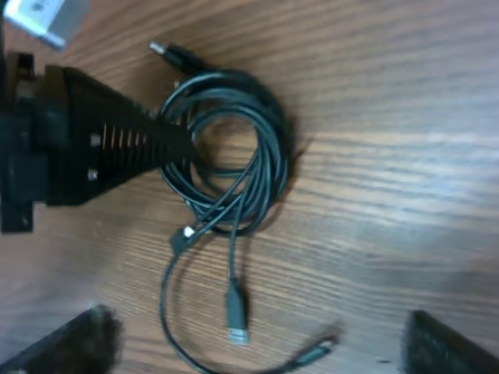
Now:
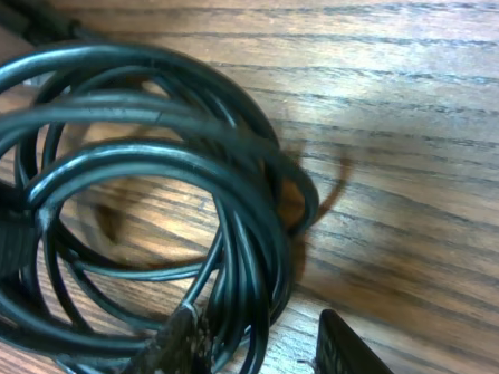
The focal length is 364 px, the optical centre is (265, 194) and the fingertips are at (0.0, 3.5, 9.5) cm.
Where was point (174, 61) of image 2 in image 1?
[249, 81]
